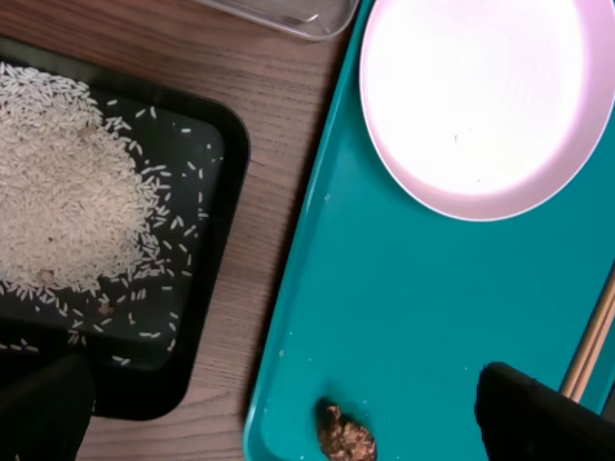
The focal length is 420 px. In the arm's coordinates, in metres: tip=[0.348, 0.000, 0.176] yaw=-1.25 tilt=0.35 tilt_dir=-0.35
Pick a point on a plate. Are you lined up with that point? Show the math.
Plate: at (490, 69)
Where the gripper would land: (226, 240)
Error right in the picture ≈ 0.180 m
Error up in the picture ≈ 0.108 m
Picture right, in the arm's axes = (cos(yaw), sin(yaw)) = (cos(-1.25), sin(-1.25)) = (0.315, -0.949)
Picture up, in the arm's axes = (-sin(yaw), cos(yaw)) = (0.949, 0.315)
Move = error right * picture right + error up * picture up = 0.180 * (0.315, -0.949) + 0.108 * (0.949, 0.315) = (0.159, -0.137) m
New position = tip + move = (0.348, 0.000) + (0.159, -0.137) = (0.507, -0.137) m
Distance to move = sqrt(0.159^2 + (-0.137)^2) = 0.210 m
Lined up (within 0.02 m)? 0.210 >= 0.02, so no
